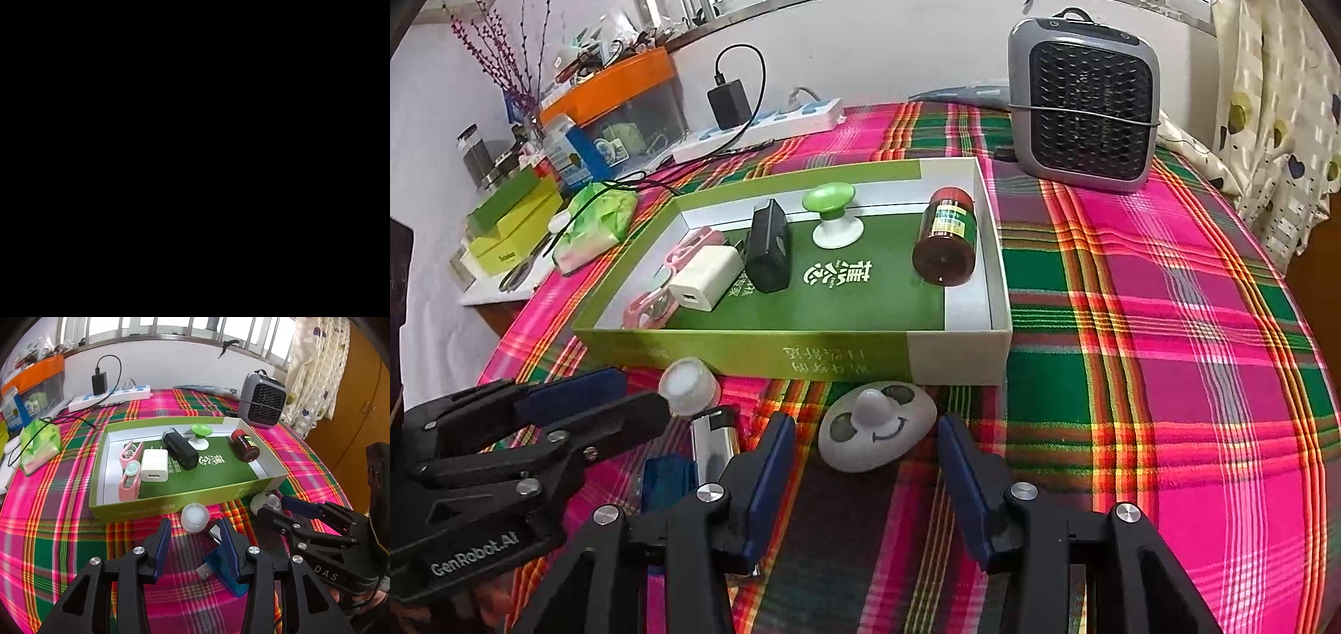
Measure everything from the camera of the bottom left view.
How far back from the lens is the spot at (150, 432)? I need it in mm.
approximately 227 millimetres
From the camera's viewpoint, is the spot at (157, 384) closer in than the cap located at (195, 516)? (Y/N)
N
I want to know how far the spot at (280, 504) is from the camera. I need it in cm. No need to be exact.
approximately 16 centimetres
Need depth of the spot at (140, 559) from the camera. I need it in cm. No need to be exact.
approximately 7 centimetres
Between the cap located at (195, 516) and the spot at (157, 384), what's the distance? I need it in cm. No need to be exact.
approximately 60 centimetres
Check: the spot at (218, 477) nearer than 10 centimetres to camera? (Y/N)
N
